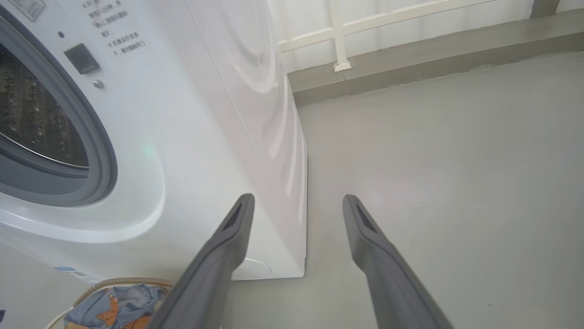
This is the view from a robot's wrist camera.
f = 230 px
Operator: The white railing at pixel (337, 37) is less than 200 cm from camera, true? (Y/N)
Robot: Y
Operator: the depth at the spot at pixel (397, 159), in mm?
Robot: 619 mm
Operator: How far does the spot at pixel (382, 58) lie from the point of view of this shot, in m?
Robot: 0.965 m
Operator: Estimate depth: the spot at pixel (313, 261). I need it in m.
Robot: 0.471 m
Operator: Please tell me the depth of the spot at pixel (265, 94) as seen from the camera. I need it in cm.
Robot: 35.2 cm
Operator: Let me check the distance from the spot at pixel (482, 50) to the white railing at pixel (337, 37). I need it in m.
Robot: 0.555 m
